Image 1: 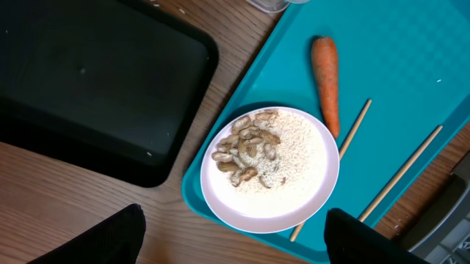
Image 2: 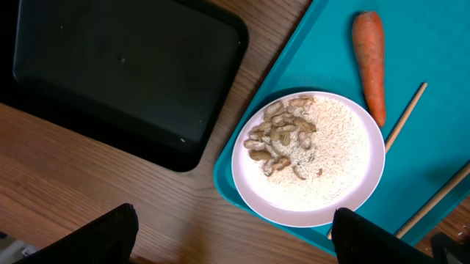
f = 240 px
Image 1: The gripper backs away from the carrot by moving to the left.
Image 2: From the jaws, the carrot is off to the right as seen in the photo.
